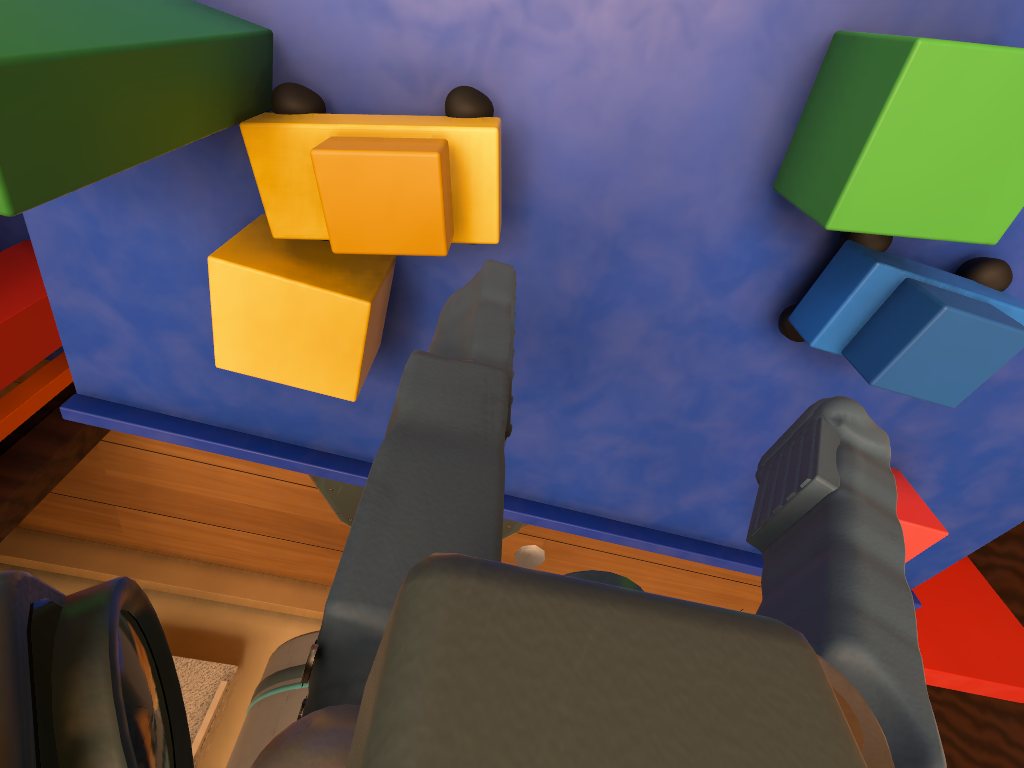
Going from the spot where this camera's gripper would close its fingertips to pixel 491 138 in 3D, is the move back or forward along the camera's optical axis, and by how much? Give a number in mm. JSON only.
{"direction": "forward", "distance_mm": 92}

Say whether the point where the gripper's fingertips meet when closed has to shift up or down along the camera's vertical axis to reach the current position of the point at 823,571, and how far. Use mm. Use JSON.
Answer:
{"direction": "down", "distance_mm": 57}

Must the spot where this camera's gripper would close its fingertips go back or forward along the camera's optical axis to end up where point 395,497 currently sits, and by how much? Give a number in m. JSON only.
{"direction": "back", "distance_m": 0.083}

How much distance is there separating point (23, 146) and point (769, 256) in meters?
0.366

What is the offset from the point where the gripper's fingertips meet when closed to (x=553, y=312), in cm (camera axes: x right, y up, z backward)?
(3.3, 3.1, -20.9)

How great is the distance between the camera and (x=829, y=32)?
9.91 inches

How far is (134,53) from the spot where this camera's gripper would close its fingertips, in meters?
0.160

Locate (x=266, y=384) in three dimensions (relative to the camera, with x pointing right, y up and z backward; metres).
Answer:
(-0.207, 0.000, -0.409)

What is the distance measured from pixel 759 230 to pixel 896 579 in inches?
10.97

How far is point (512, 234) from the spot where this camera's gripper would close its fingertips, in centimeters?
19.0

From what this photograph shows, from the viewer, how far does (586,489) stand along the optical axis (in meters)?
0.480

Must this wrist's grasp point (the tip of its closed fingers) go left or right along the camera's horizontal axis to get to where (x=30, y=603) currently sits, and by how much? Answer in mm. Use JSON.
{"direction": "left", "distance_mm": 31}

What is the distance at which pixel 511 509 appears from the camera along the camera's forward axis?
0.475 m

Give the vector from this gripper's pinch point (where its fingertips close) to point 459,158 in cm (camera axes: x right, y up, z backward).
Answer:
(-2.4, 9.4, -9.9)

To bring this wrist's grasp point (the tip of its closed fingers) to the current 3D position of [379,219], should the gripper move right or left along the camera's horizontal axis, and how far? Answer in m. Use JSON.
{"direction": "left", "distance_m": 0.062}

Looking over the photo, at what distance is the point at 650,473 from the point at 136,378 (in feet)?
1.513

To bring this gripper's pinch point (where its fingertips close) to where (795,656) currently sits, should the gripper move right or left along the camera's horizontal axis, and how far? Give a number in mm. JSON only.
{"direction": "right", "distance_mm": 23}

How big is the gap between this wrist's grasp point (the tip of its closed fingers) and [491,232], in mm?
138

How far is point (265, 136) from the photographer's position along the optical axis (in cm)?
24.4

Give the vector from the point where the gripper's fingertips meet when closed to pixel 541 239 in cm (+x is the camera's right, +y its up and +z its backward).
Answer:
(2.2, 7.5, -17.5)
